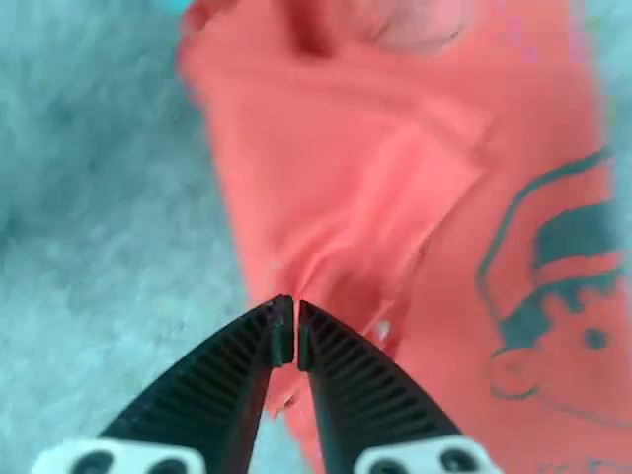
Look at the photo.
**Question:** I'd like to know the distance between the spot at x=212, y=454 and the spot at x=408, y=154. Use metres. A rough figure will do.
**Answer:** The distance is about 0.11 m.

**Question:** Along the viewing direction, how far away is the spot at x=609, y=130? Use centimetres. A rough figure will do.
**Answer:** Roughly 16 cm from the viewpoint.

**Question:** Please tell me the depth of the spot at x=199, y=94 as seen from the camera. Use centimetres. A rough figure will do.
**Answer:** Looks like 15 cm.

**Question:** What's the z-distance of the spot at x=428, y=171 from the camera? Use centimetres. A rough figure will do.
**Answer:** Somewhere near 15 cm.

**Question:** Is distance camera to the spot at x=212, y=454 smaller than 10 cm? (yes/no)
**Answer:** Yes.

